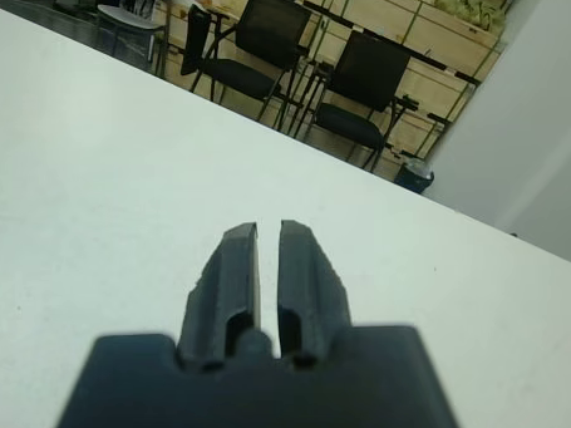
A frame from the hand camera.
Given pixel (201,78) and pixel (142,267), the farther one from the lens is pixel (201,78).
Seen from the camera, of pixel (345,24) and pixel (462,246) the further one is pixel (345,24).
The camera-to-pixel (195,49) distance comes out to 7.7 feet.
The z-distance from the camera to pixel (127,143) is 1.3 feet.
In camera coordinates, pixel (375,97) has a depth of 8.4 feet.
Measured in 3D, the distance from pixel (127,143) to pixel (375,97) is 7.9 feet.
